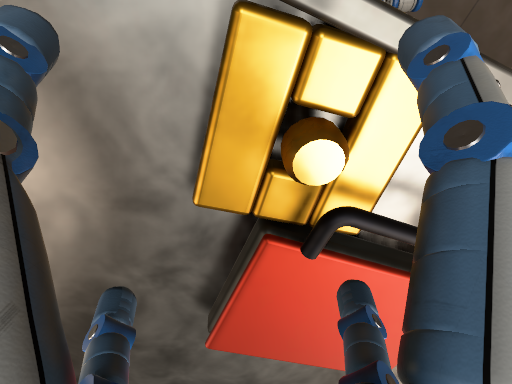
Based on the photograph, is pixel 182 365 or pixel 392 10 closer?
pixel 392 10

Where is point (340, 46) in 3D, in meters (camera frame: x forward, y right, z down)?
(0.160, 0.041, -0.071)

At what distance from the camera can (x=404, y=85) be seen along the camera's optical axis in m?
0.173

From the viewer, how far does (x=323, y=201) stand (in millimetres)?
214

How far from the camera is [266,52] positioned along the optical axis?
0.160 m

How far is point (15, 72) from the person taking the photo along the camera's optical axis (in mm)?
73

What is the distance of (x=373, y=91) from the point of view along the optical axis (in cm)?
17.6

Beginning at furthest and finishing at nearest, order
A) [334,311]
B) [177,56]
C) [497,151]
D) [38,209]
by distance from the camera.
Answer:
1. [334,311]
2. [38,209]
3. [177,56]
4. [497,151]

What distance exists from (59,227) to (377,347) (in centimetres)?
21.8

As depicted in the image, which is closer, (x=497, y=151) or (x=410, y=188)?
(x=497, y=151)

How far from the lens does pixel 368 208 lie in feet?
0.717

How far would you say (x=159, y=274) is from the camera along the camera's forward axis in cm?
26.8

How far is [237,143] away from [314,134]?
44mm

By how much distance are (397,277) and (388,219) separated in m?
0.061

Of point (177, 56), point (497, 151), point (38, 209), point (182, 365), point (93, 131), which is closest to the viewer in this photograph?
point (497, 151)

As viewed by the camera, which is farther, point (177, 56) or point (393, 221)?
point (393, 221)

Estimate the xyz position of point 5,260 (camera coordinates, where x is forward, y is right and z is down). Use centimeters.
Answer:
(4.7, -3.6, 1.0)

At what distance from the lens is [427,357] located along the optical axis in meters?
0.044

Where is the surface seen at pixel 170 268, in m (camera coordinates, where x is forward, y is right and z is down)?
(0.264, -0.069, 0.061)

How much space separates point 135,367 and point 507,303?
1.243 feet

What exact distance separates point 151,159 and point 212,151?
4.6 cm

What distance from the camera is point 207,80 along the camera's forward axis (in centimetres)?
18.3
